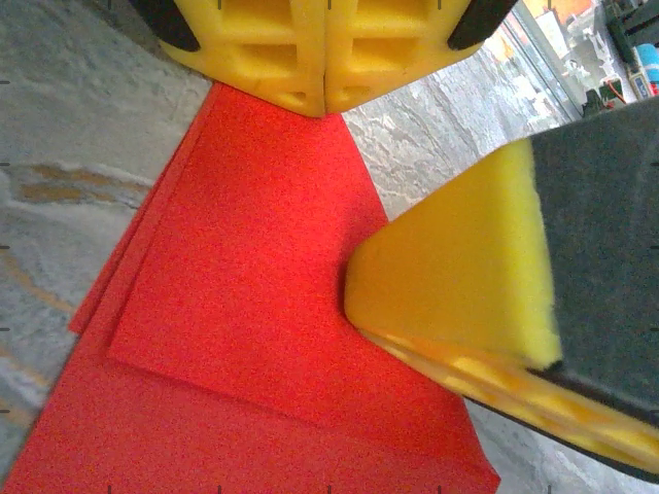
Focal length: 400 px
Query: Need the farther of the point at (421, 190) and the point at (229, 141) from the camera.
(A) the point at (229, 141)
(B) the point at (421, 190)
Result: B
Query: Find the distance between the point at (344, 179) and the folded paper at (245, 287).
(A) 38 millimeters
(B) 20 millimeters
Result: A
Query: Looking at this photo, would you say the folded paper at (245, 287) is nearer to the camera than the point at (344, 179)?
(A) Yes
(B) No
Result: A
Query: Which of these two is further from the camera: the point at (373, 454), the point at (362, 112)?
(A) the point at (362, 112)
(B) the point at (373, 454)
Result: A
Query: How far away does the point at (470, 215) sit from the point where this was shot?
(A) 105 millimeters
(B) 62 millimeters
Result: B
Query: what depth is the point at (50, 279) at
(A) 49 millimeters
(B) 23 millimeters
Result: A
